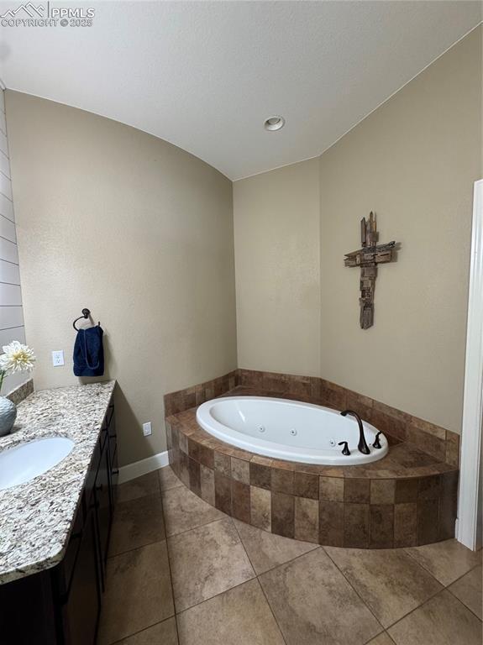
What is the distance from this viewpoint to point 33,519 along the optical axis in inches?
28.3

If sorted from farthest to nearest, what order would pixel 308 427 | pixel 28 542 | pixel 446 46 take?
pixel 308 427, pixel 446 46, pixel 28 542

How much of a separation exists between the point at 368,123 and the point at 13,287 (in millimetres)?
2750

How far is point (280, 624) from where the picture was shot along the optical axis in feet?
3.87

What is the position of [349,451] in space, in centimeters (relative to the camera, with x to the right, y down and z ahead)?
(68, 81, 163)

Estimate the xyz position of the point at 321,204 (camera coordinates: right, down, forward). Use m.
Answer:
(0.78, -1.15, 2.53)

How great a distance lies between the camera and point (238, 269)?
9.66 feet

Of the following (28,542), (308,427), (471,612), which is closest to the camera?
(28,542)

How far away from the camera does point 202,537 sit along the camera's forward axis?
1.63 meters

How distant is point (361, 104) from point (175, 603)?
127 inches

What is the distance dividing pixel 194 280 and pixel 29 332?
131 cm

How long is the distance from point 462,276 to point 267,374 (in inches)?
74.7

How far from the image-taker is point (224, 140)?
223 centimetres

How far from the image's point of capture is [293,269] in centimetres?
269

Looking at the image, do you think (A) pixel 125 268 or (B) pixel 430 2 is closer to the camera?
(B) pixel 430 2

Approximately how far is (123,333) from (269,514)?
5.44 ft

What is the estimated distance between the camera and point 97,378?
6.57 feet

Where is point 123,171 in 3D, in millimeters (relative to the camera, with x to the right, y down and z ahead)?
(-932, -1195, 2057)

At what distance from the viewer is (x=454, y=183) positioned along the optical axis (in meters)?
1.48

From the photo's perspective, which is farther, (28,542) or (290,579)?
(290,579)

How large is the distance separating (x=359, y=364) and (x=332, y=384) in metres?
0.40

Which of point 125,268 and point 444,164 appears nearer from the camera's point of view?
point 444,164

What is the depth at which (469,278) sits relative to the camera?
4.73 ft
